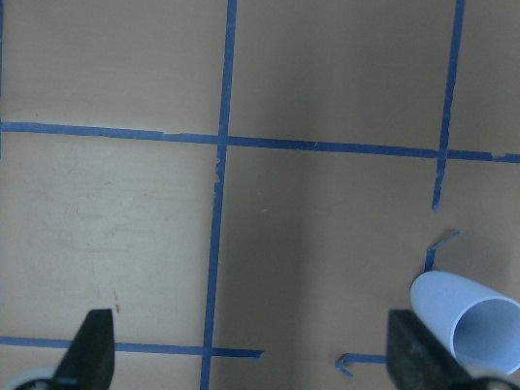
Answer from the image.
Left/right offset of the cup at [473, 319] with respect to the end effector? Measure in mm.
260 mm right.
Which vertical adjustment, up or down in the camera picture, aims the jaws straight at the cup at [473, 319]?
Down.
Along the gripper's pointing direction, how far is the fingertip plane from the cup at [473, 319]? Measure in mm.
292 mm.
